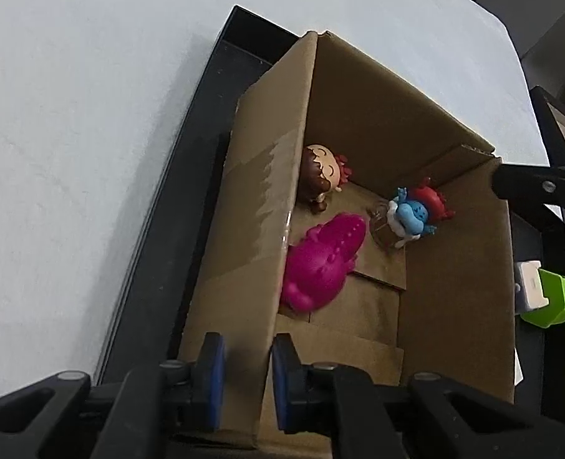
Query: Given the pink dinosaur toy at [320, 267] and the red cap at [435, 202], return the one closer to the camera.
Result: The nearer one is the pink dinosaur toy.
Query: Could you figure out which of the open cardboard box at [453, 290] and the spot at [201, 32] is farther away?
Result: The more distant is the spot at [201, 32].
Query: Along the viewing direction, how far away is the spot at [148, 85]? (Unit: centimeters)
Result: Somewhere near 28.8 cm.
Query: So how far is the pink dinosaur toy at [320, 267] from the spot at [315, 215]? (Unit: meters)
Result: Estimated: 0.055 m.
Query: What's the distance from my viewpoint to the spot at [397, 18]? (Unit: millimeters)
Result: About 504 mm from the camera.
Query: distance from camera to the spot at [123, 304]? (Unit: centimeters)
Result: I'd estimate 22.0 cm.
